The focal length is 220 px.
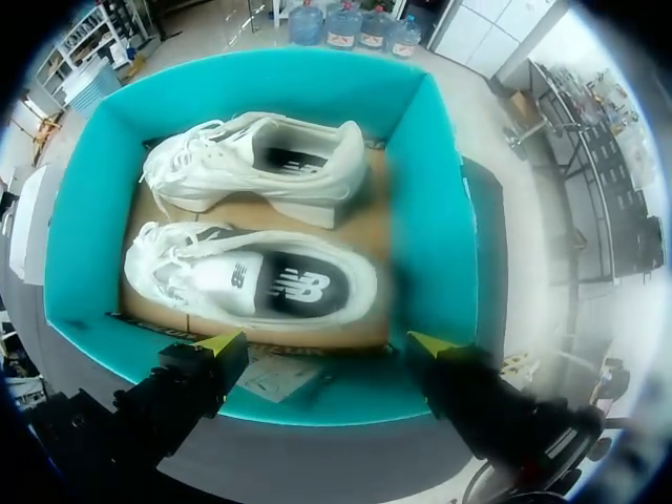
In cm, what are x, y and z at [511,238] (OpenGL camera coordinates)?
(33.8, 3.0, -30.5)

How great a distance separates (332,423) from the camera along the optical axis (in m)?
0.097

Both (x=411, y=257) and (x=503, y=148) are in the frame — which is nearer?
(x=411, y=257)

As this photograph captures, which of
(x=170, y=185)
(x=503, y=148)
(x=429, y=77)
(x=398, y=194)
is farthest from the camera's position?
(x=503, y=148)

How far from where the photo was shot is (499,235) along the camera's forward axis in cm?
30.0

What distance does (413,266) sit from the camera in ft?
0.682

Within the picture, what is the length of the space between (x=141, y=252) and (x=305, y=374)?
7.38 inches

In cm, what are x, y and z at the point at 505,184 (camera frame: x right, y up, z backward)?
(35.4, 14.2, -32.3)

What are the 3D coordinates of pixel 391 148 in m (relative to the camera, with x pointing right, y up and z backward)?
(0.083, 0.142, -0.264)

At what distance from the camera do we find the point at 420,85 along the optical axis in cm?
16.2

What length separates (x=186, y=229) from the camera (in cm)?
15.8

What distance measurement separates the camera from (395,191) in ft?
0.842

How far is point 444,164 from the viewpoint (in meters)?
0.148

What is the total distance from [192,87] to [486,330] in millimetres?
521

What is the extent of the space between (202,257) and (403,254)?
7.79 inches

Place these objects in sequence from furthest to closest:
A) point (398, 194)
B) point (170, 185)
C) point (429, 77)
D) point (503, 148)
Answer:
1. point (503, 148)
2. point (398, 194)
3. point (170, 185)
4. point (429, 77)

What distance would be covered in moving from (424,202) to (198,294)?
0.210m

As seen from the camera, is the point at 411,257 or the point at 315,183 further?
the point at 411,257

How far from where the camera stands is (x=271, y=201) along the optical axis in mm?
245

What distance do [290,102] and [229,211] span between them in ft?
0.499

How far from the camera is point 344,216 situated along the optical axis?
0.878ft

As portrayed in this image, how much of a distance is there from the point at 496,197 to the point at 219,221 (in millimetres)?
451

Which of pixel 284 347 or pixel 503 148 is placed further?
pixel 503 148
